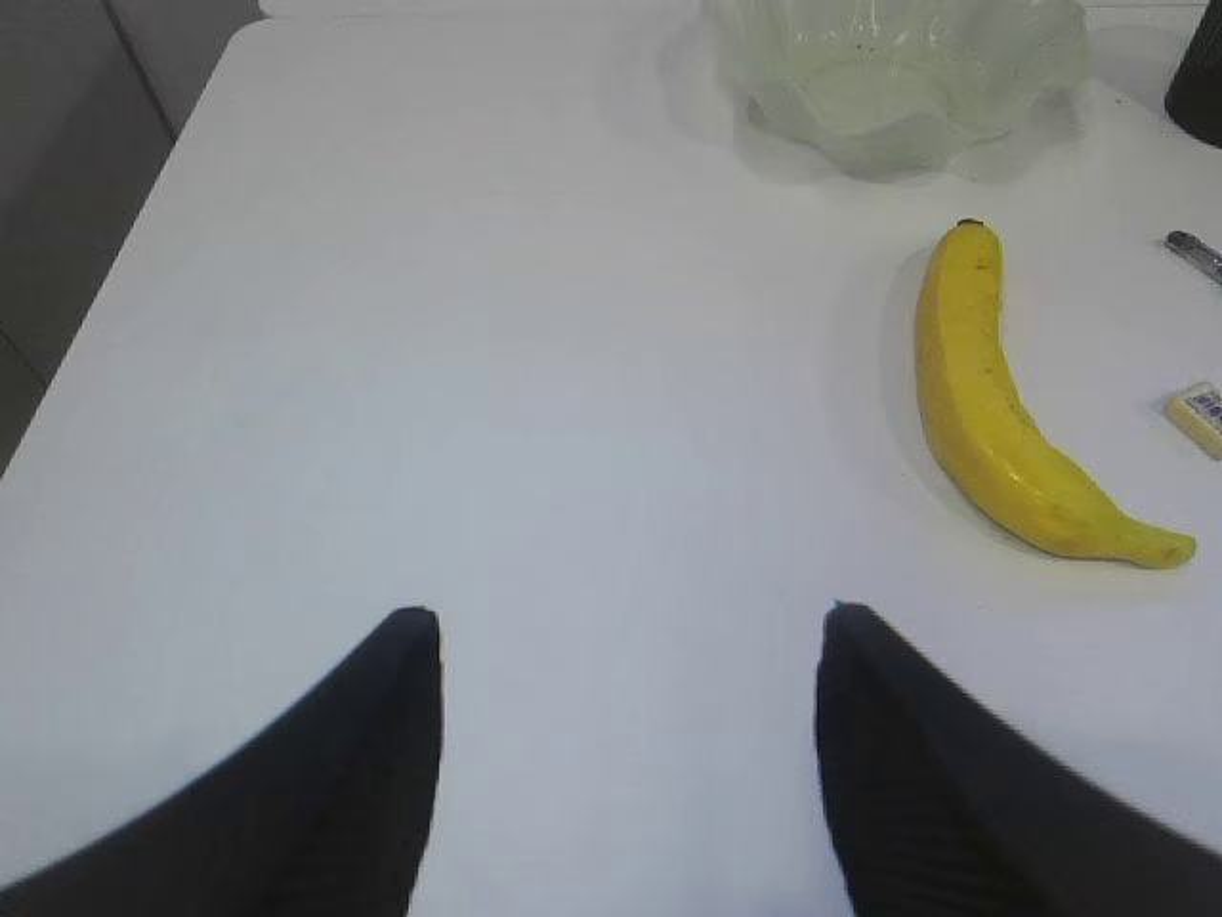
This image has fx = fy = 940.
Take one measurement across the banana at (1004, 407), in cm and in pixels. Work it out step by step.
True span: about 14.8 cm
Endpoints: (924, 283), (1103, 558)
Span in the image = sqrt((1103 - 924)^2 + (558 - 283)^2) = 328 px
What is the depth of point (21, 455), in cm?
43.5
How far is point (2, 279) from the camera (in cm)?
116.6
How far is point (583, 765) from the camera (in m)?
0.338
